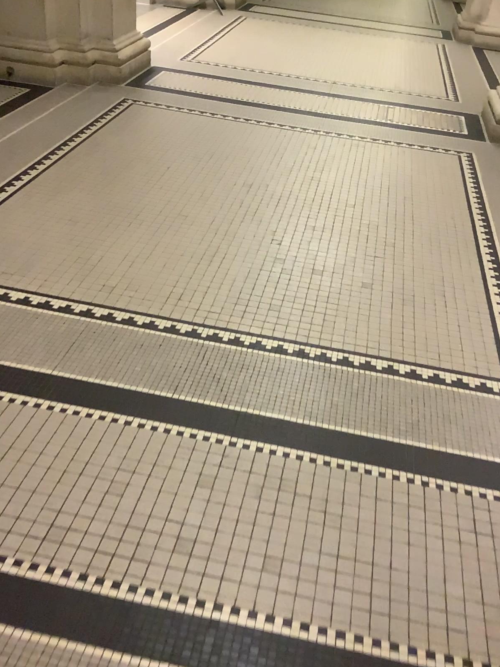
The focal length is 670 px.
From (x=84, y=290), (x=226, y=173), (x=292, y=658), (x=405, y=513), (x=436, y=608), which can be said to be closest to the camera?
(x=292, y=658)

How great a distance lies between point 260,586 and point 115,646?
354 mm

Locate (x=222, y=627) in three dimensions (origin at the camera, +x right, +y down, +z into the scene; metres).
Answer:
(-0.06, 0.65, 1.48)

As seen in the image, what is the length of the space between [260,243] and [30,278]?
1024mm

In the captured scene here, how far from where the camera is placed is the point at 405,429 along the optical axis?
2112 mm

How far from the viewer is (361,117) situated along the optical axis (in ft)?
16.1

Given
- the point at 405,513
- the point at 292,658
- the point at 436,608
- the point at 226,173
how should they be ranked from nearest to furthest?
1. the point at 292,658
2. the point at 436,608
3. the point at 405,513
4. the point at 226,173

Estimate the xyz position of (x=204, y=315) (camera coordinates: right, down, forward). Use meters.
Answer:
(-0.17, -0.07, 2.52)

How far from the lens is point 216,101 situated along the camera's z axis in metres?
4.93

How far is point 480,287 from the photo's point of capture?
2.92 metres

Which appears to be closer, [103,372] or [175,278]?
[103,372]

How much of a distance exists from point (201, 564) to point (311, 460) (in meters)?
0.48

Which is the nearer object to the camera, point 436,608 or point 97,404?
point 436,608

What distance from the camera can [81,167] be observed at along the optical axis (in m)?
3.62

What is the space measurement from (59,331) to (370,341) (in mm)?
1122

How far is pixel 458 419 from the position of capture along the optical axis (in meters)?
2.17

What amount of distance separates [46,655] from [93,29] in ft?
15.0

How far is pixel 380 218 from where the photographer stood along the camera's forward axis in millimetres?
3440

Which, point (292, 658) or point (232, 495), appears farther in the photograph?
point (232, 495)

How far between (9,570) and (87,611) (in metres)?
0.22

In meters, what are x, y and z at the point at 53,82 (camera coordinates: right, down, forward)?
(-1.46, -1.86, 4.96)

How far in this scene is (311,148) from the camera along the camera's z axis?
167 inches

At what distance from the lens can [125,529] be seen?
168 cm
